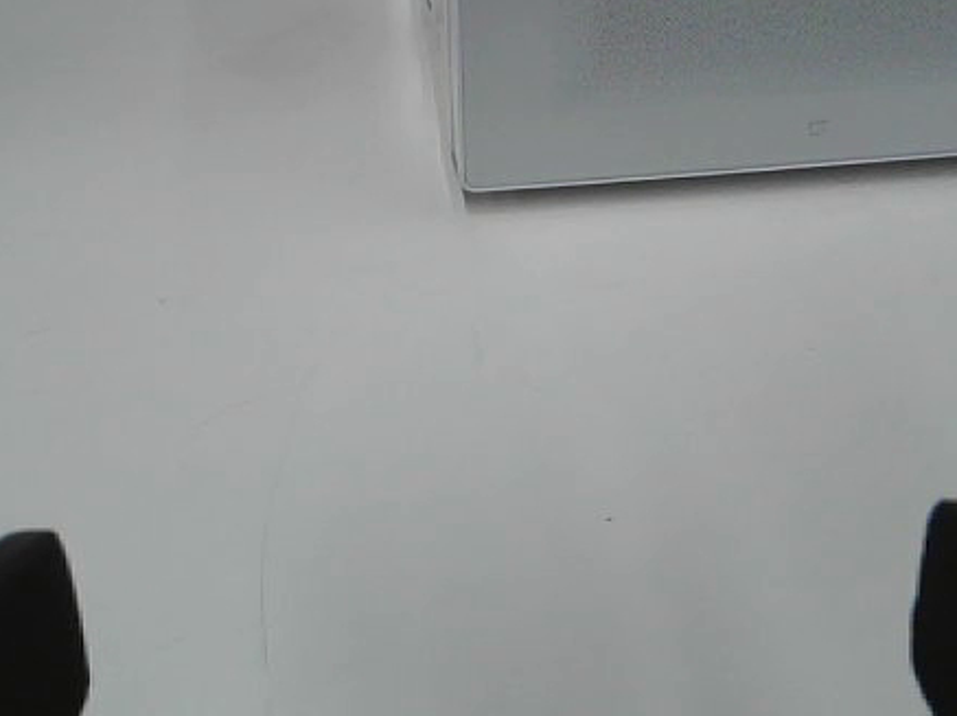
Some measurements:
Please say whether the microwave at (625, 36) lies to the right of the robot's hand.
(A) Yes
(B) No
A
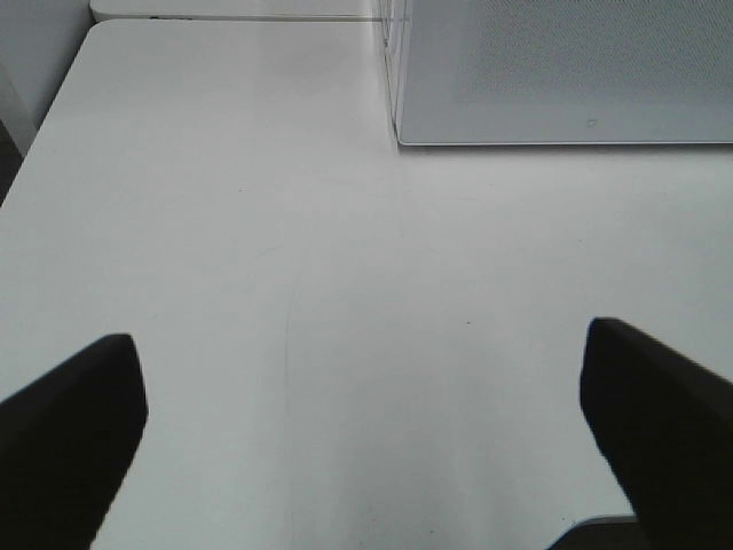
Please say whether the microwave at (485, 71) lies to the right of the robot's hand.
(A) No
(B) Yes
B
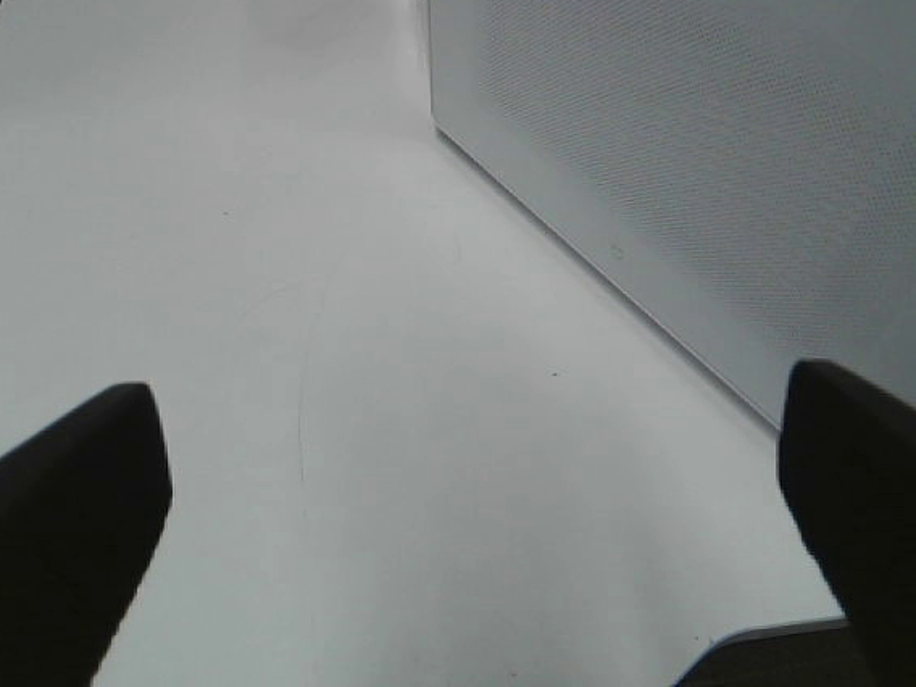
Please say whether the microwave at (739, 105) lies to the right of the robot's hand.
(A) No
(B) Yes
B
